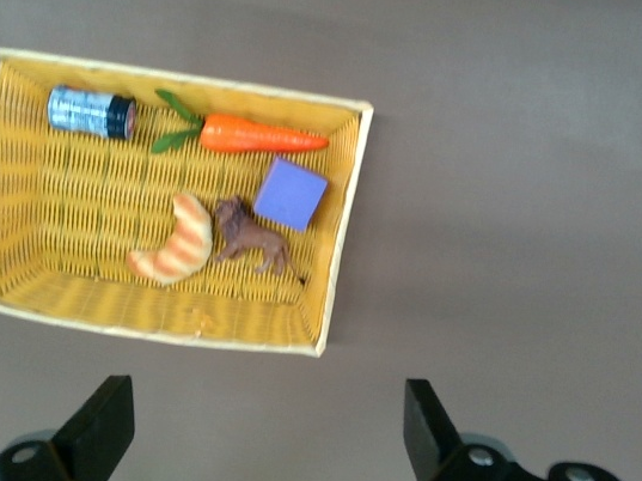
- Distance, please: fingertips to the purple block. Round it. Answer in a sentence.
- The purple block sits 0.35 m from the gripper's fingertips.
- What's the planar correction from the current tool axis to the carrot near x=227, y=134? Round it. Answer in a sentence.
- To center the carrot near x=227, y=134 on the tool axis, the gripper moves 0.07 m to the left and 0.11 m up.
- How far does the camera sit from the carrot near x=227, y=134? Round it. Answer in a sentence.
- In this image, the depth of the carrot near x=227, y=134 is roughly 0.51 m.
